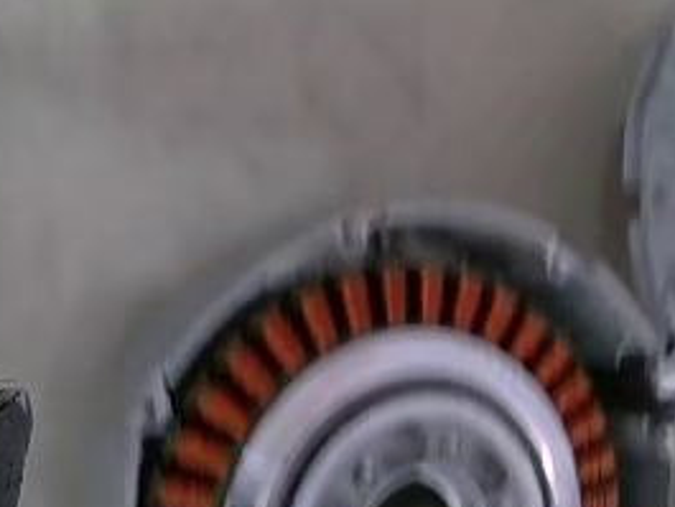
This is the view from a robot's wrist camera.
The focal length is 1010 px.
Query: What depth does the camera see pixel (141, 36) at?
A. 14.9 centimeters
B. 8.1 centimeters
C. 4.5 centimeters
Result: A. 14.9 centimeters
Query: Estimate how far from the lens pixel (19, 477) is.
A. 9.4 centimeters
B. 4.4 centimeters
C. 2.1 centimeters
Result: A. 9.4 centimeters
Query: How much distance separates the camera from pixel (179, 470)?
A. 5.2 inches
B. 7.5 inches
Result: A. 5.2 inches
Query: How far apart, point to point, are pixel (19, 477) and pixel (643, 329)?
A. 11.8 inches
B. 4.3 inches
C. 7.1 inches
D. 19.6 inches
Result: B. 4.3 inches
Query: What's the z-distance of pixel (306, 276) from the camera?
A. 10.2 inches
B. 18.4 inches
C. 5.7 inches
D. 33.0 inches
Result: C. 5.7 inches
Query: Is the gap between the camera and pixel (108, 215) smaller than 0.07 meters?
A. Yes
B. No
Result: B. No
